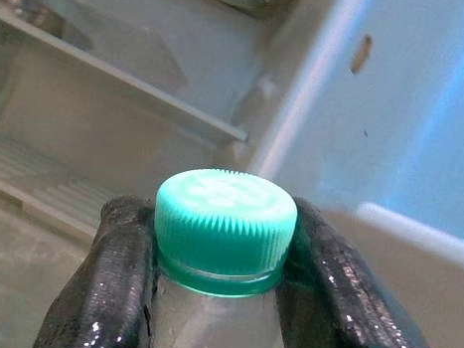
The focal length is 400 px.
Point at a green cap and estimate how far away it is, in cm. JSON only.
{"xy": [225, 225], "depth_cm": 7.2}
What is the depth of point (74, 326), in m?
0.057
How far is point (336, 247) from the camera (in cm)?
7.2
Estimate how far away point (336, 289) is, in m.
0.064
